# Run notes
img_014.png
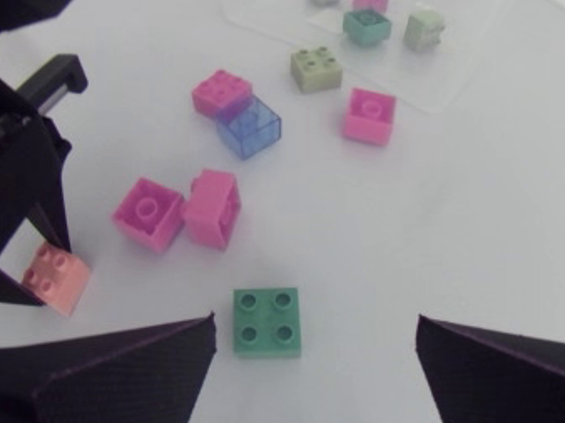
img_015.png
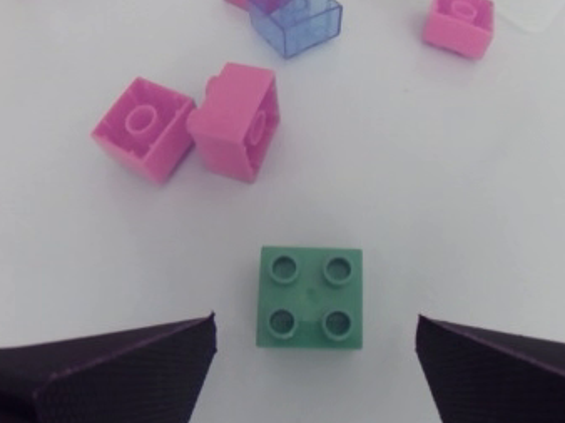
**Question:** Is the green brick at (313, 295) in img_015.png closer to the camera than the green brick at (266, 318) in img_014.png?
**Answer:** Yes.

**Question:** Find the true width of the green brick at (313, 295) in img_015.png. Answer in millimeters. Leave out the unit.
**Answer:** 31

